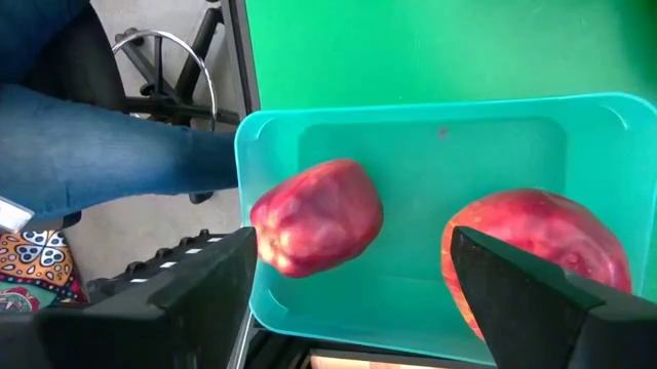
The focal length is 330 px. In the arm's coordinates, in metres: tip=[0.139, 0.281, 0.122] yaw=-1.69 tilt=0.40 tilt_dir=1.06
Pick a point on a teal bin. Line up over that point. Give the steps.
Teal bin: at (431, 145)
Going straight down, the gripper lands at: (410, 175)
Offset right in the picture ≈ 0.013 m
Offset up in the picture ≈ 0.021 m
Picture right, in the arm's axes = (cos(yaw), sin(yaw)) = (cos(-1.69), sin(-1.69)) = (-0.119, -0.993)
Picture up, in the arm's axes = (-sin(yaw), cos(yaw)) = (0.993, -0.119)
Move = offset right × picture right + offset up × picture up = 0.013 × (-0.119, -0.993) + 0.021 × (0.993, -0.119) = (0.019, -0.015) m
New position = tip + move = (0.139, 0.281) + (0.019, -0.015) = (0.158, 0.266) m
Length of the move = √(0.019² + (-0.015)²) = 0.024 m
Lined up before moving (within 0.02 m)? 0.024 ≥ 0.02, so no
